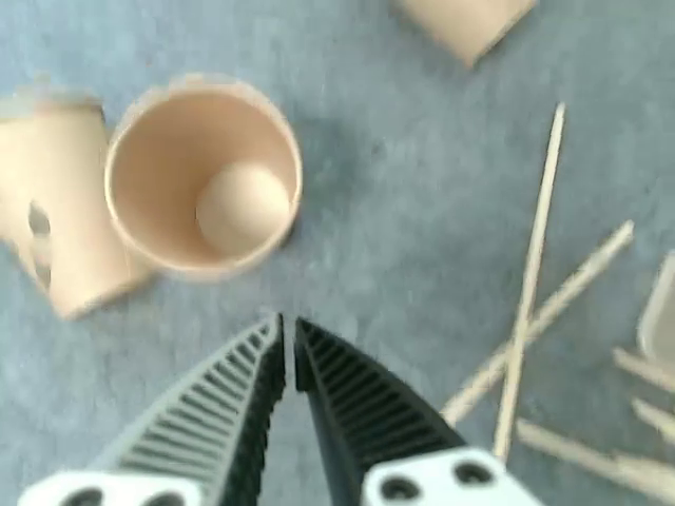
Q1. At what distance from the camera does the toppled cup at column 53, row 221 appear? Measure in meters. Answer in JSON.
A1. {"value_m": 0.204}

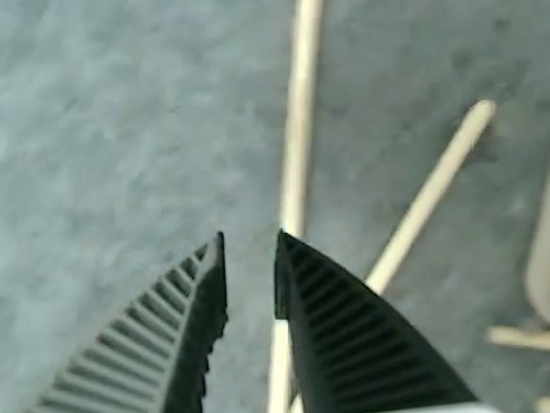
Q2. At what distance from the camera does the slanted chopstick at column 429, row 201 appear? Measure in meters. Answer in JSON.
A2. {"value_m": 0.178}

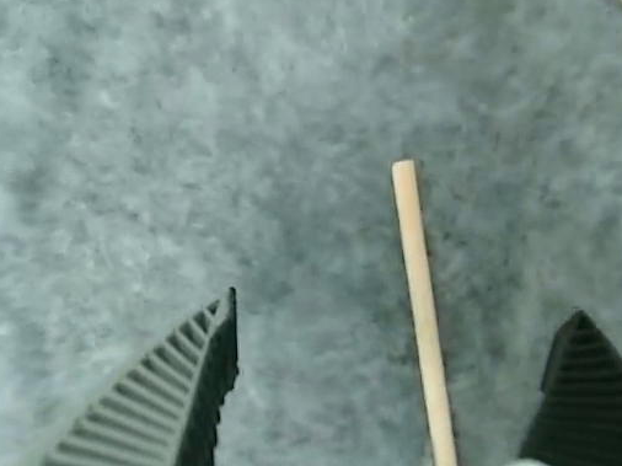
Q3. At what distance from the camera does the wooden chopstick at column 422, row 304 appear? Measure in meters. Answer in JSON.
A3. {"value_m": 0.145}

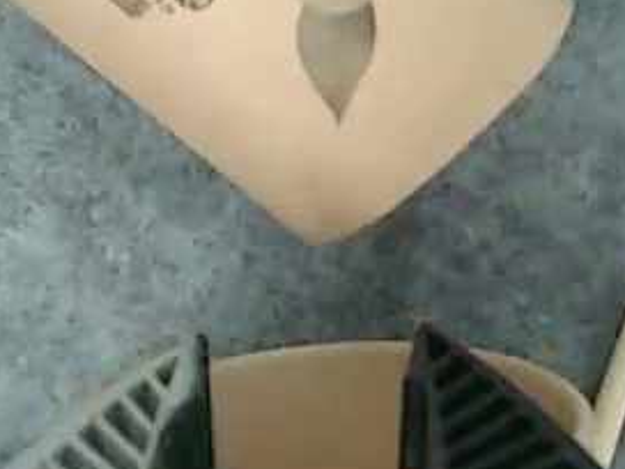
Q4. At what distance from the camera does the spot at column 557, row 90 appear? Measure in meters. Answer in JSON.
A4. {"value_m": 0.188}

